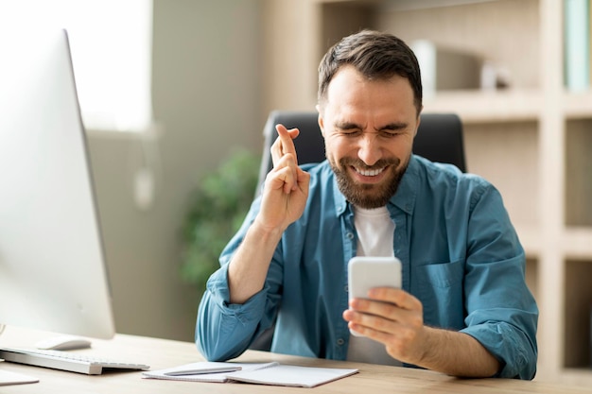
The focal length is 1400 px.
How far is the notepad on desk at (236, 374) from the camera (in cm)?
208.5
